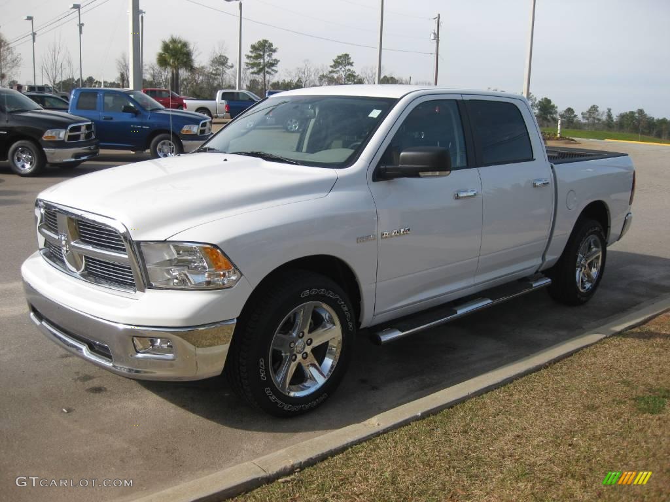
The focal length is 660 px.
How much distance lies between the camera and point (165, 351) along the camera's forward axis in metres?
3.46

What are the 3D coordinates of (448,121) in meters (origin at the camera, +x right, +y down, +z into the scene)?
(0.84, -0.96, 4.93)

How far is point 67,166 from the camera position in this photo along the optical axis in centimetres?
1422

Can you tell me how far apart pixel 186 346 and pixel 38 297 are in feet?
3.78

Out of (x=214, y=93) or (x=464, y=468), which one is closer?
(x=464, y=468)

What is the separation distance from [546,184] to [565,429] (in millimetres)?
2433

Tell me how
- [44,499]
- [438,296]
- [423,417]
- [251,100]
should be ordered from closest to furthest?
[44,499] < [423,417] < [438,296] < [251,100]

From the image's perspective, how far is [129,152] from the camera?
19250mm

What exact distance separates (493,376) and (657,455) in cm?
118

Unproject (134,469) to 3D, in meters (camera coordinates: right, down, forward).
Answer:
(-1.03, 1.12, 3.41)

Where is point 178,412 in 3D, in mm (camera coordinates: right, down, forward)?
(-952, 984, 4055)

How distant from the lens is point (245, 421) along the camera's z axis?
156 inches

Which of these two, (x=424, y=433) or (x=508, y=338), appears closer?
(x=424, y=433)

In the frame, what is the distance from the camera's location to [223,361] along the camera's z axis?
3.54 meters

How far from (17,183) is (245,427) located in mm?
10680

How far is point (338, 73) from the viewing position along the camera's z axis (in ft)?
168

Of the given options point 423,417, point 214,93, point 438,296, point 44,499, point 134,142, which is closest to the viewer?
point 44,499

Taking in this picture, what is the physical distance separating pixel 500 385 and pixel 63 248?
283 cm

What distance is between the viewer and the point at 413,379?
4.67 metres

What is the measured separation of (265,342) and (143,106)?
13.8 meters

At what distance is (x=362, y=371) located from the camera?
4.79 metres

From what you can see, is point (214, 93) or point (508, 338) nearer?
point (508, 338)

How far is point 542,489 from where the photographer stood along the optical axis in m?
3.13
